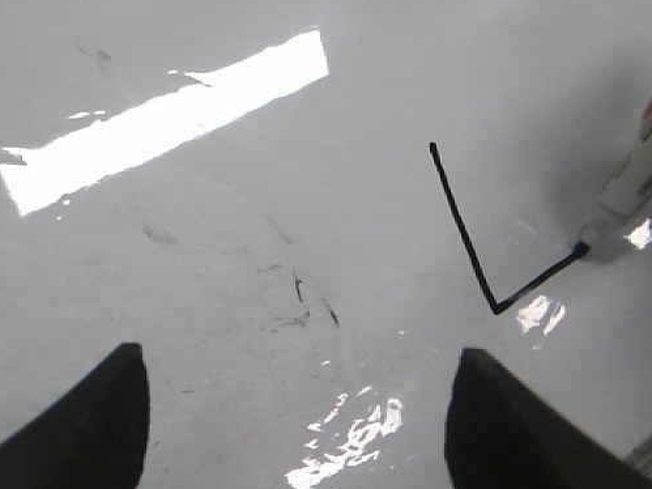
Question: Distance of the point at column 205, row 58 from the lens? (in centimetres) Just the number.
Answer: 24

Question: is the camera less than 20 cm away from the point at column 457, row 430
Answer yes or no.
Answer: Yes.

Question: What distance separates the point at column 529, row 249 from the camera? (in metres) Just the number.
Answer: 0.25

